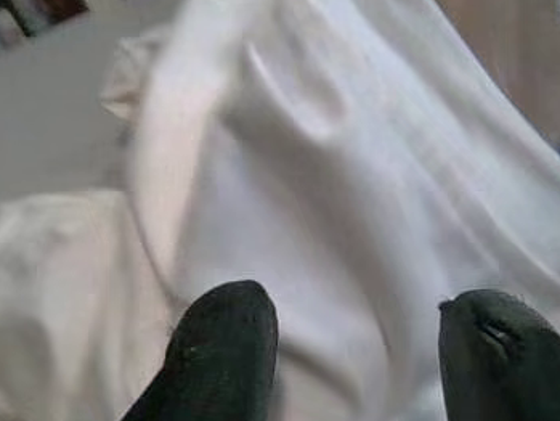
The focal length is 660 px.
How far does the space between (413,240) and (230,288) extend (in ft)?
0.135

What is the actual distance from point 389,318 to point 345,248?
0.016 metres

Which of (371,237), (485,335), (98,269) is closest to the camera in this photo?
(485,335)

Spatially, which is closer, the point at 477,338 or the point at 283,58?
the point at 477,338

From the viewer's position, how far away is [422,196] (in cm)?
12.3

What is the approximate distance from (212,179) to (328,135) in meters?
0.027

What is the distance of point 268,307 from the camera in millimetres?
93

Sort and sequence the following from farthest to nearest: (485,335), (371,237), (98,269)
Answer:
(98,269), (371,237), (485,335)

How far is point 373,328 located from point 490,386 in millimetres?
46

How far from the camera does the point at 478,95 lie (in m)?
0.130

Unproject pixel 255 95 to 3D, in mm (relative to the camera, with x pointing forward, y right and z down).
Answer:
(130, -5, -22)

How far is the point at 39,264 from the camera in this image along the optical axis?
27.2 centimetres

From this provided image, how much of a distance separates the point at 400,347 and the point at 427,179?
0.107 ft

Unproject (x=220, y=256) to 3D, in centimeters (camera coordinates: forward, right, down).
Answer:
(13.2, -1.2, 1.0)

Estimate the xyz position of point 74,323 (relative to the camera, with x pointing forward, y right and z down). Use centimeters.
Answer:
(23.5, -7.4, 4.1)

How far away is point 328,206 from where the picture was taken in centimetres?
12.3

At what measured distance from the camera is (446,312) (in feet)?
0.314

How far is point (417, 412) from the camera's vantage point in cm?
11.4

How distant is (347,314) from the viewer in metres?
0.121

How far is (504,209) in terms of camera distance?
0.412 ft

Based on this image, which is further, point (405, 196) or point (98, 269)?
point (98, 269)

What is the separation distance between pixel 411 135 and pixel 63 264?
17.9cm

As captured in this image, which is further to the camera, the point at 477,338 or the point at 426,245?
the point at 426,245
